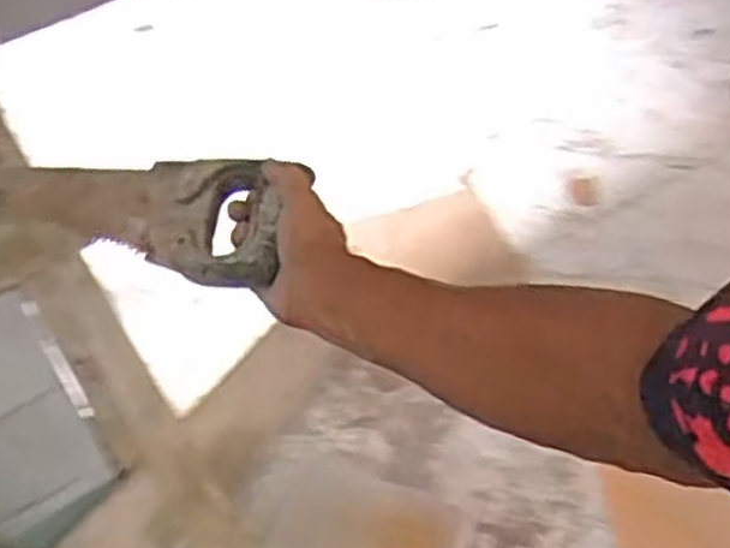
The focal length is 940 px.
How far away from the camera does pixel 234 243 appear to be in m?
0.66

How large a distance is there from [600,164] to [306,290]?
143.7 cm

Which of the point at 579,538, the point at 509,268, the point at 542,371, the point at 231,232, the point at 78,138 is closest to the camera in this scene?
the point at 542,371

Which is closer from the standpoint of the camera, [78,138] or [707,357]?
[707,357]

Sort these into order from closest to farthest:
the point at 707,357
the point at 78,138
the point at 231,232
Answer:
the point at 707,357, the point at 231,232, the point at 78,138

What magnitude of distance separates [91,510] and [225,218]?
2.767ft

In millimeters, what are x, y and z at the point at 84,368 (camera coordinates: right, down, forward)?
(-369, 124, 1230)

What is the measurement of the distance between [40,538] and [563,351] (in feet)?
3.49

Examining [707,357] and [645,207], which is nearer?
[707,357]

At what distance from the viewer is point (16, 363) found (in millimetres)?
1174

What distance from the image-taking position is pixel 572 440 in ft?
1.65

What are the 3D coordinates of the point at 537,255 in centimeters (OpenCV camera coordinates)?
(32.8, -3.6, 181.7)

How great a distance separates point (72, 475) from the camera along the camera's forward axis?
1321 mm

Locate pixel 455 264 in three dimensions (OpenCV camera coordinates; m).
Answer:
(0.179, -0.018, 1.885)

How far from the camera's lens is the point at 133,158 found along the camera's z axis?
238.0cm

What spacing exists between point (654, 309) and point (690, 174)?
152.6cm

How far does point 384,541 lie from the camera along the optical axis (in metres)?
1.35

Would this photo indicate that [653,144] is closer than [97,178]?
No

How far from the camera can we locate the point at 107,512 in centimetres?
138.4

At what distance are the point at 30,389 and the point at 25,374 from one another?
3.2cm

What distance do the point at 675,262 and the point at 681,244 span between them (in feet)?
0.28

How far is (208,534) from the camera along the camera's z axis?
1419 millimetres

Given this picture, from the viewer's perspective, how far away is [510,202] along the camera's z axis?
187.3cm
